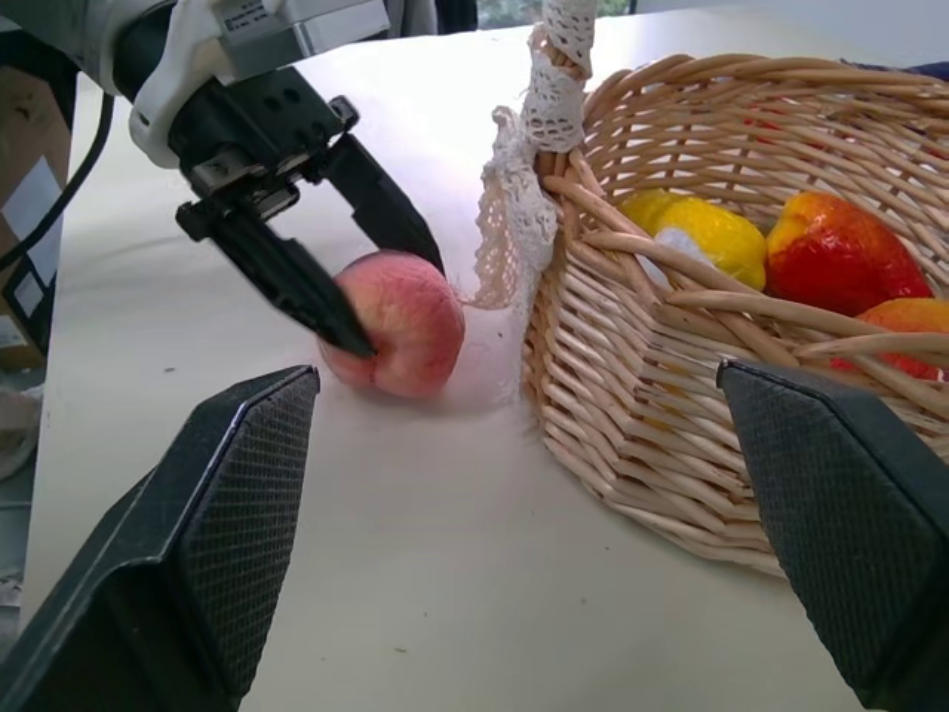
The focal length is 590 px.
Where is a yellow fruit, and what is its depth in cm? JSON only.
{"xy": [727, 236], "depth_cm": 24.3}
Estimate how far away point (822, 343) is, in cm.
12.6
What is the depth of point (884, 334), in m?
0.121
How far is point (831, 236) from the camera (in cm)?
23.7
